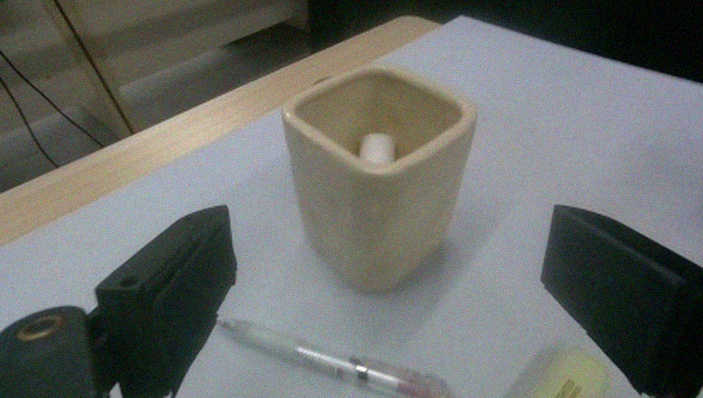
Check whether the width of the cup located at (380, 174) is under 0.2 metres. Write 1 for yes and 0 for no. 1
